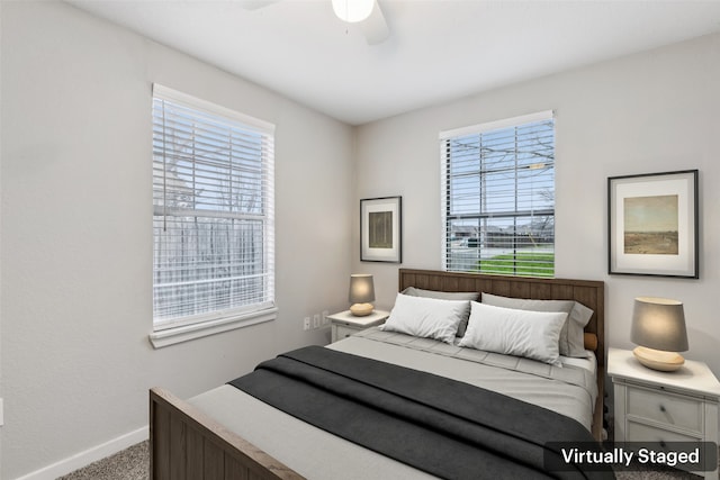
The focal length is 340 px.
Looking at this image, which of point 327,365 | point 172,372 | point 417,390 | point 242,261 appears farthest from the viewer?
point 242,261

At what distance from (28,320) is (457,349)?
2501mm

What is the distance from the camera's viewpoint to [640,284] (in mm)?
2336

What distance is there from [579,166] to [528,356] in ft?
4.91

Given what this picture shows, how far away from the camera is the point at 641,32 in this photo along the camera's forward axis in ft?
6.93

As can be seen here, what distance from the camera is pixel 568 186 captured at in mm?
2607

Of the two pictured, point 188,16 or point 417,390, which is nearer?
point 417,390

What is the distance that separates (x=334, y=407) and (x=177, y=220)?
5.59 ft

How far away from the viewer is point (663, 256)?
7.34 feet

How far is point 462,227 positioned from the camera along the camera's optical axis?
3176 millimetres

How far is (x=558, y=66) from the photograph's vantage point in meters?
2.54

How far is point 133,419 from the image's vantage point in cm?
215

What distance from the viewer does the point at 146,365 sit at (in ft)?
7.25

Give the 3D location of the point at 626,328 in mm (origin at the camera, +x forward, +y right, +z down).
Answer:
(2387, 1885, 630)

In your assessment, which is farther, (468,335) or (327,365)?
(468,335)

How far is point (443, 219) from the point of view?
10.6 feet

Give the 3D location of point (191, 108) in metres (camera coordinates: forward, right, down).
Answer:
(2.44, -1.22, -0.95)

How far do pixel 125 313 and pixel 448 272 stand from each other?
2.52 meters

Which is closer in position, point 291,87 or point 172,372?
point 172,372

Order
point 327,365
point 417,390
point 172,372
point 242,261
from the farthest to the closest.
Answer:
point 242,261, point 172,372, point 327,365, point 417,390

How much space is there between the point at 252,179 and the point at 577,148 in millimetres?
2601

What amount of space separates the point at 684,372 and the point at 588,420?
88 centimetres

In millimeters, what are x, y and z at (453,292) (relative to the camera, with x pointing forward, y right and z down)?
(3047, 850, 478)
